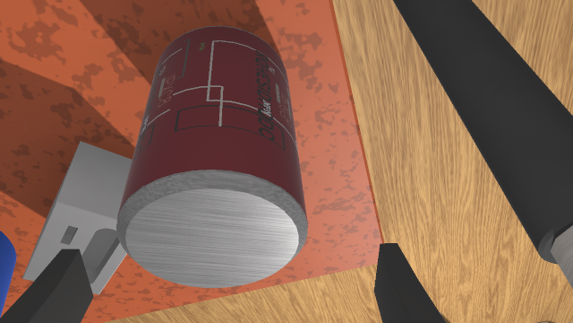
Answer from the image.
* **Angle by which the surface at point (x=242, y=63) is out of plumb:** 0 deg
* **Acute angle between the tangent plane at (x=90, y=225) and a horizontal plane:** 0 deg
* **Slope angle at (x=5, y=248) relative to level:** 83 deg
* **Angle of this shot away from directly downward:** 45 deg
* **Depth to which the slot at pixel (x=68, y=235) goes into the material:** 0.7 centimeters
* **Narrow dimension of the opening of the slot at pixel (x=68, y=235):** 0.5 centimeters
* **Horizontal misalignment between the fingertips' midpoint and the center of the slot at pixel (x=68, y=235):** 13.4 centimeters
